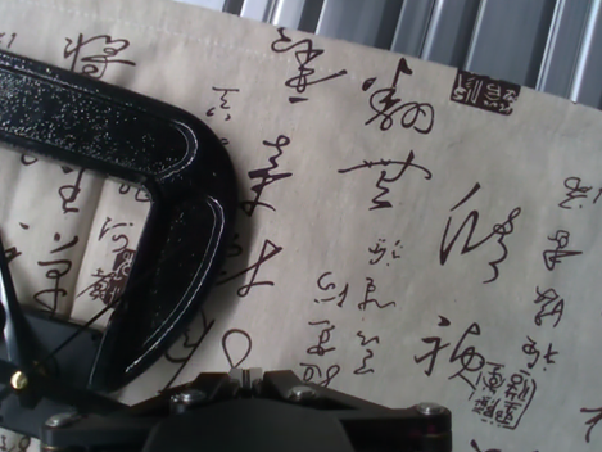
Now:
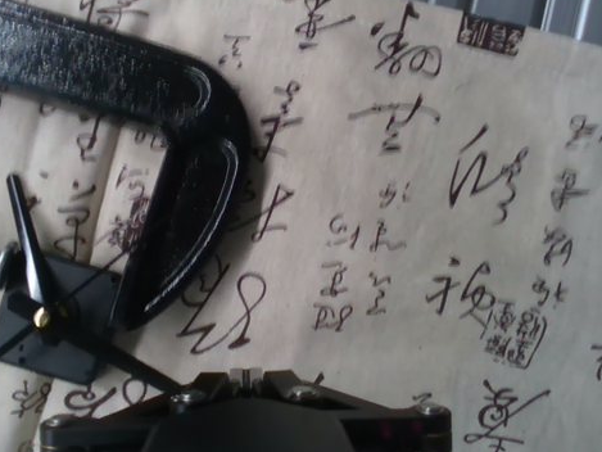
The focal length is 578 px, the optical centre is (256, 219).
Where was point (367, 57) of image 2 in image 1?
[358, 112]
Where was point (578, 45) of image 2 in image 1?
[573, 107]
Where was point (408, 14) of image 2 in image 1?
[401, 70]
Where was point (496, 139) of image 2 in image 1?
[488, 197]
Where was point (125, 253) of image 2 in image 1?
[107, 308]
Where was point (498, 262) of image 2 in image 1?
[488, 323]
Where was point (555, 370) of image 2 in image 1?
[542, 433]
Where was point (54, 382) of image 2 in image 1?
[32, 438]
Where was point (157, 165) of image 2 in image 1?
[142, 217]
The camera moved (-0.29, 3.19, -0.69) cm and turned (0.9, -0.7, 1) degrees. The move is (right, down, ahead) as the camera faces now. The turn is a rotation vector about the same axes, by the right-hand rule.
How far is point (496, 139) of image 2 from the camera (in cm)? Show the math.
Same point in image 1: (488, 197)
Lens distortion: small
Corrected for the turn = (488, 197) rotated by (-0.9, 0.7, -1) degrees = (496, 202)
Parallax in y = 202 - 139 = 63 px
Pixels from centre = 202 - 219 = -17 px
Depth = (focal length * move down - pixels from centre * move ahead) / parallax = (578 * 3.19 - (-17) * (-0.69)) / 63 = (1843.82 - 11.73) / 63 = 1832.09 / 63 = 29.1 cm
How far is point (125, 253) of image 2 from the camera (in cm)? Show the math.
Same point in image 1: (107, 308)
Lens distortion: small
Corrected for the turn = (107, 308) rotated by (-0.9, 0.7, -1) degrees = (116, 320)
Parallax in y = 320 - 253 = 67 px
Pixels from centre = 320 - 219 = 101 px
Depth = (focal length * move down - pixels from centre * move ahead) / parallax = (578 * 3.19 - 101 * (-0.69)) / 67 = (1843.82 - (-69.69)) / 67 = 1913.51 / 67 = 28.6 cm
